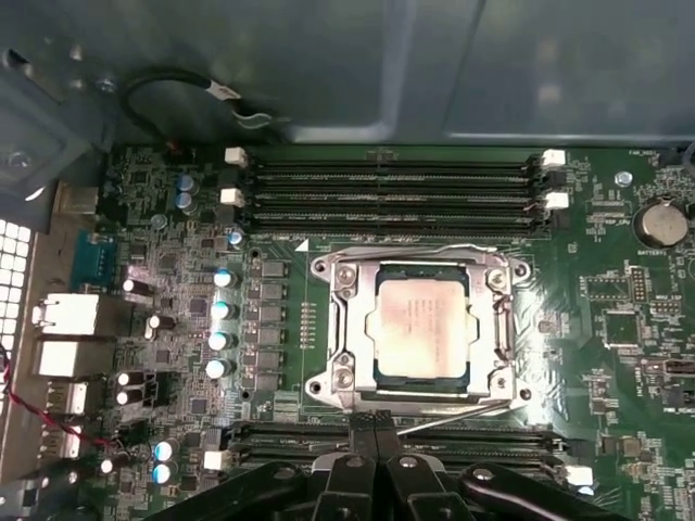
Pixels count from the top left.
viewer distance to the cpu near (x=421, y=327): 8 inches
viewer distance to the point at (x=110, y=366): 8 inches
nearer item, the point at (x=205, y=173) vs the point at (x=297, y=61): The point at (x=297, y=61)
